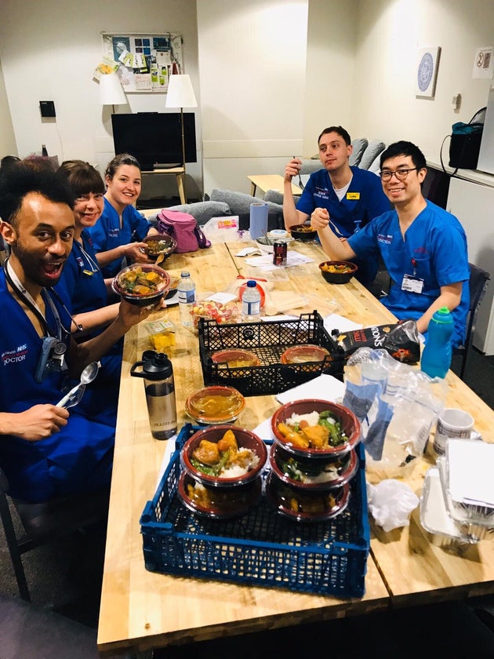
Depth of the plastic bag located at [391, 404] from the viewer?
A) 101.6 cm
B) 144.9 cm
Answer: B
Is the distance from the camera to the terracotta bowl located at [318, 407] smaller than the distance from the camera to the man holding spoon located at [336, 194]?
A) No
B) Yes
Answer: B
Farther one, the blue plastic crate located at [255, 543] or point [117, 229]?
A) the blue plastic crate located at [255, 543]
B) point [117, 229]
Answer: B
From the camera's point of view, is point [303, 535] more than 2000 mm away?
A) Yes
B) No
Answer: B
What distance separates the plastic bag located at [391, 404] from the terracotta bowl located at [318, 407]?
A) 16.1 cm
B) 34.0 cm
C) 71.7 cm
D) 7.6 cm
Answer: A
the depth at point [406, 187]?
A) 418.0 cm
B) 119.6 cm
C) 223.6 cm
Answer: C
